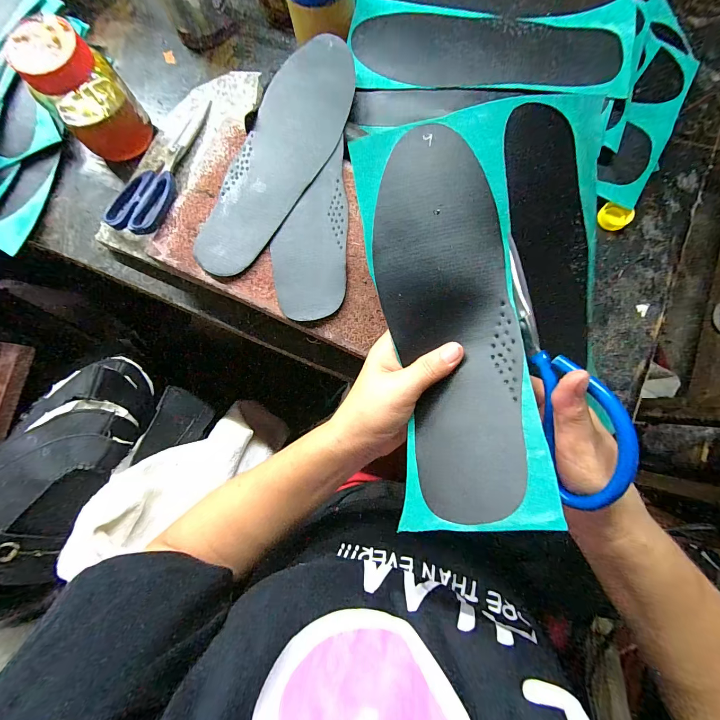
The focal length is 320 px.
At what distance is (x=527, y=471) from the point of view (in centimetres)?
17.7

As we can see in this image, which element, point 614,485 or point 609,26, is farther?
point 609,26

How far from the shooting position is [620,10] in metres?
0.333

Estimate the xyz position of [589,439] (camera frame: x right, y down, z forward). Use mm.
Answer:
(143, 50, 198)

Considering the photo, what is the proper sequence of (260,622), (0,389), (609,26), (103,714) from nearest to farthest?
1. (103,714)
2. (260,622)
3. (609,26)
4. (0,389)

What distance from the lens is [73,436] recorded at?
39.4cm

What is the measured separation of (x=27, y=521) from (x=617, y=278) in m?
0.716

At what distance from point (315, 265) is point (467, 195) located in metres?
0.149

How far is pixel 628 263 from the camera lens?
33.7cm

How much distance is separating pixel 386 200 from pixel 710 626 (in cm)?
35.0

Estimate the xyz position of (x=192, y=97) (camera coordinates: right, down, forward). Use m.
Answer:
(-0.206, -0.322, 0.391)

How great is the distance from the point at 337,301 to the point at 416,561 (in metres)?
0.254

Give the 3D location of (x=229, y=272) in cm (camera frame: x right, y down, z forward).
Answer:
(-12.8, -8.6, 31.3)

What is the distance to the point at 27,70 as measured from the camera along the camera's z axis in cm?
29.3

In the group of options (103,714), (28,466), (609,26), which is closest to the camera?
(103,714)

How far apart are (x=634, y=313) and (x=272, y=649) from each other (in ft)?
1.385

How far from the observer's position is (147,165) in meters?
0.373

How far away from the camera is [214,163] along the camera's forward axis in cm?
34.3

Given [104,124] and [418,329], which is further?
[104,124]

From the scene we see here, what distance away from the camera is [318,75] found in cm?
33.1

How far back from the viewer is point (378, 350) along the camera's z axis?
0.812 feet

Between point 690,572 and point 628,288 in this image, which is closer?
point 690,572
